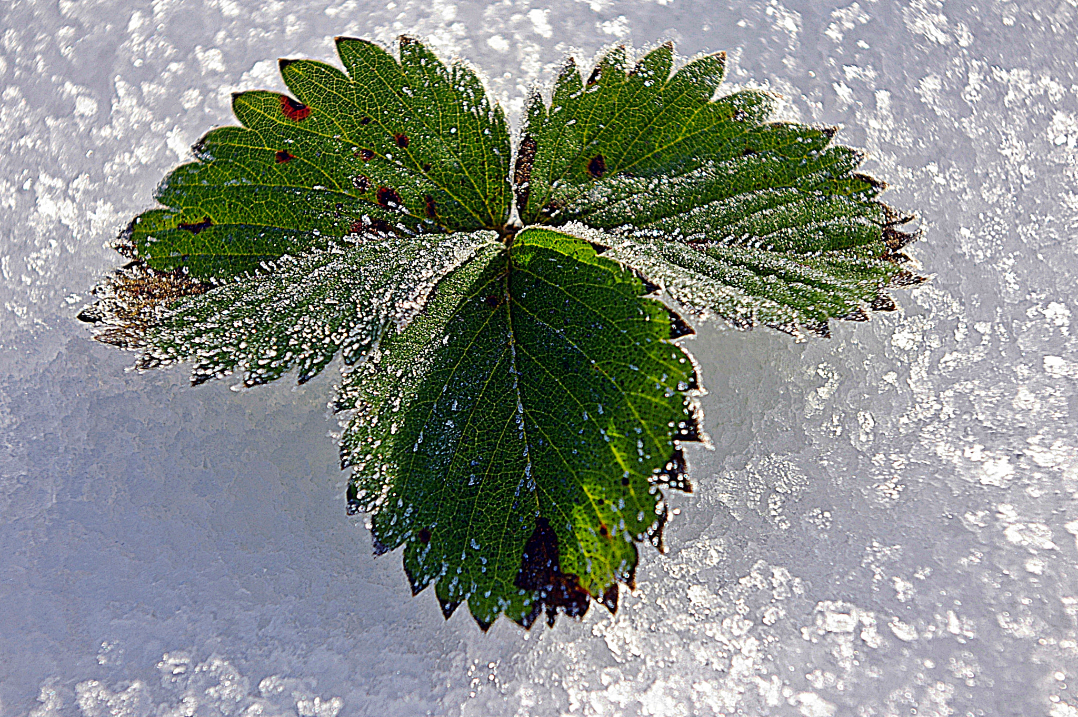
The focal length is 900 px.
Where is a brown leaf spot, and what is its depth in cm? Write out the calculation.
Location: (549, 577)
Opposite edges: (536, 519), (566, 614)
Size in pixels = sqrt((566 - 536)**2 + (614 - 519)**2) = 100 px
Physical size ~ 1.0 cm
Distance = focal length * physical size / size in pixels = 900 * 1.0 / 100 = 9.0 cm
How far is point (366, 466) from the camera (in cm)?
9.4
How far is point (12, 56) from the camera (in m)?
0.123
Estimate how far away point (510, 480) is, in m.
0.091
